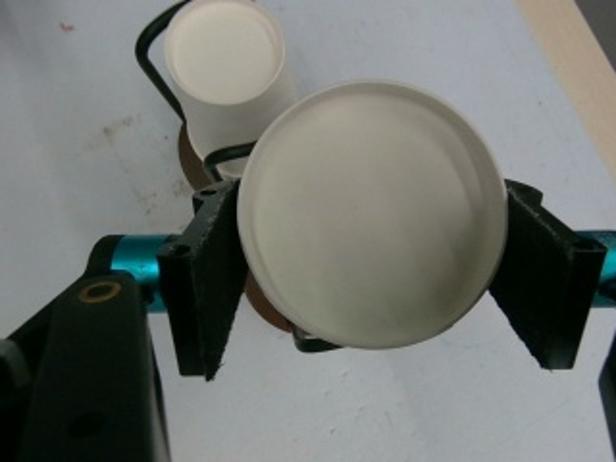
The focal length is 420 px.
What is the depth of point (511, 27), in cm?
36.6
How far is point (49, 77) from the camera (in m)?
0.325
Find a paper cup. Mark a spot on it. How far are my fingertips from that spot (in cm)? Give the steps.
Where the fingertips would meet: pixel (361, 254), depth ≈ 11.2 cm
Paper cup: pixel (226, 52), depth ≈ 18.9 cm
Forward = object depth - fingertip depth = 18.9 - 11.2 = 7.7 cm
Right of the fingertips ≈ -5.5 cm
Down from the fingertips ≈ -8.7 cm
Distance = √(forward² + right² + down²) = √(7.7² + (-5.5)² + (-8.7)²) = 12.9 cm
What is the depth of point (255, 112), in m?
0.195
